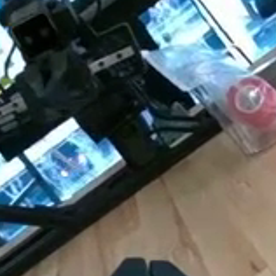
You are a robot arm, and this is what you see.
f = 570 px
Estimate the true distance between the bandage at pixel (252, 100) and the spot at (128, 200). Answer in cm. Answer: 23 cm.
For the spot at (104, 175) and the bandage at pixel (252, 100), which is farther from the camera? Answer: The spot at (104, 175).
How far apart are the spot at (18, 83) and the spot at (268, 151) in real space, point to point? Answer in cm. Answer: 27 cm.
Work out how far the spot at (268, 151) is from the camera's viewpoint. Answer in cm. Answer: 62 cm.
